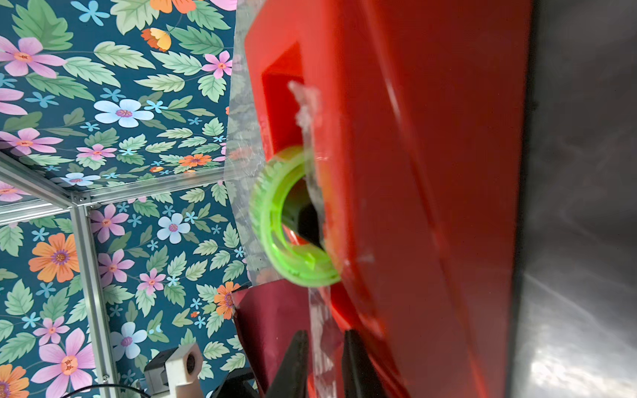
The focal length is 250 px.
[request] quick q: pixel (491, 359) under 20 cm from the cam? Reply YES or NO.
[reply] YES
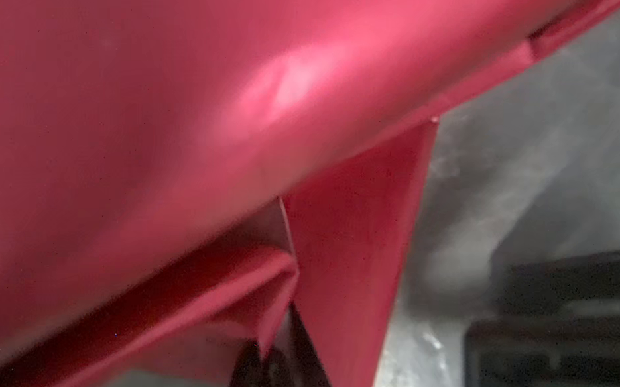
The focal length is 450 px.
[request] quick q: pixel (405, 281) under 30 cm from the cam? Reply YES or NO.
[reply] YES
